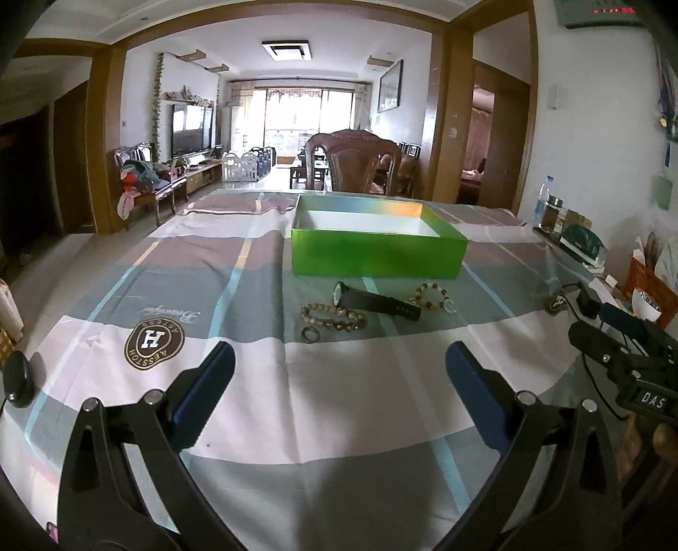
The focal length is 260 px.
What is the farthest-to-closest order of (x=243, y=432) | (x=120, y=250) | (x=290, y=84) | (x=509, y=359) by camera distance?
(x=290, y=84)
(x=120, y=250)
(x=509, y=359)
(x=243, y=432)

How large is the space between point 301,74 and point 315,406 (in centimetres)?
617.0

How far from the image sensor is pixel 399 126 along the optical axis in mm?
3320

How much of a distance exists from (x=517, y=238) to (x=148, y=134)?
4178 millimetres

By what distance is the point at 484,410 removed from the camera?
0.068 metres

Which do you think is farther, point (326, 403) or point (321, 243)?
point (321, 243)

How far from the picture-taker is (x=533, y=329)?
30.2 cm

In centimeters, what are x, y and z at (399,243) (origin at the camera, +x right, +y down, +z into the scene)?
(8.7, -3.6, 36.8)

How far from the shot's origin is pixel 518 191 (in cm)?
116.2

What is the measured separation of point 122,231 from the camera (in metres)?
2.262

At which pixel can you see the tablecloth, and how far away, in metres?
(339,402), 0.205 metres

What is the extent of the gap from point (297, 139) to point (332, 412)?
6.012 metres

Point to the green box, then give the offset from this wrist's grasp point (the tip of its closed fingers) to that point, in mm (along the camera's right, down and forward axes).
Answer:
[376,254], offset (55, -56, 242)

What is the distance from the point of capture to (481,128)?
14.219 feet

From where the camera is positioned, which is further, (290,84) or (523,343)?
(290,84)

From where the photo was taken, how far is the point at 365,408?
0.660ft

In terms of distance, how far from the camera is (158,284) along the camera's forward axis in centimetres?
32.1

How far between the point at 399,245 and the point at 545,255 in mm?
537

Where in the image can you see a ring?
(309, 334)

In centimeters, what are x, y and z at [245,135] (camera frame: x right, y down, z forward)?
(-211.6, -301.9, 511.5)
